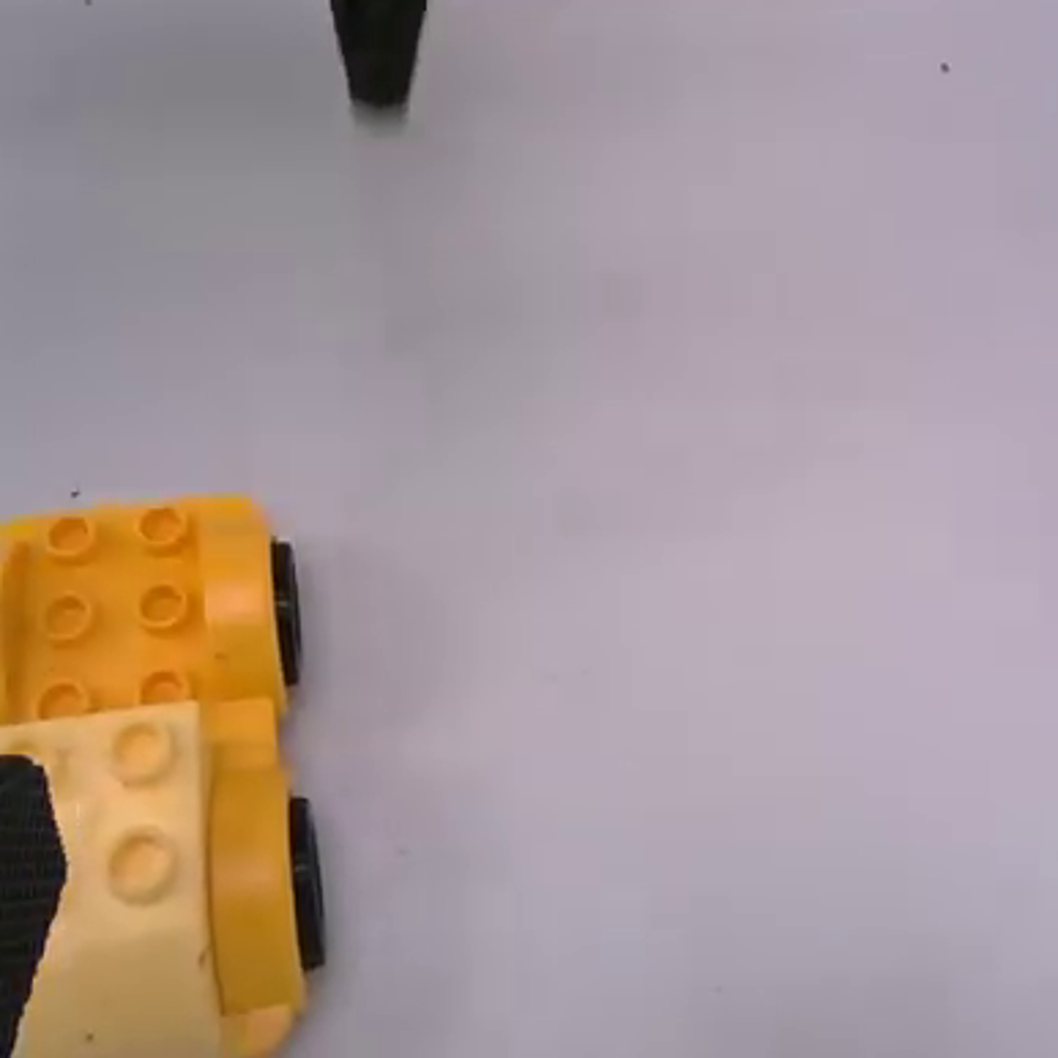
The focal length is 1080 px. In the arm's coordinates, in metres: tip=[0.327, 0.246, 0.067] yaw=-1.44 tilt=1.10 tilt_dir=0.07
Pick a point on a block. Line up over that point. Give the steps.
Block: at (110, 608)
Spot straight below the gripper: (490, 999)
Offset right in the image ≈ -0.070 m
Offset up in the image ≈ 0.057 m
Image right, in the arm's axes = (cos(yaw), sin(yaw)) = (cos(-1.44), sin(-1.44)) = (0.130, -0.991)
Image up, in the arm's axes = (-sin(yaw), cos(yaw)) = (0.991, 0.130)
Move = offset right * image right + offset up * image up = -0.070 * (0.130, -0.991) + 0.057 * (0.991, 0.130) = (0.047, 0.077) m
Goal = tip + move = (0.327, 0.246) + (0.047, 0.077) = (0.374, 0.323) m
Length of the move = sqrt(0.047^2 + 0.077^2) = 0.090 m
Lined up already (within 0.02 m)? 0.090 >= 0.02, so no
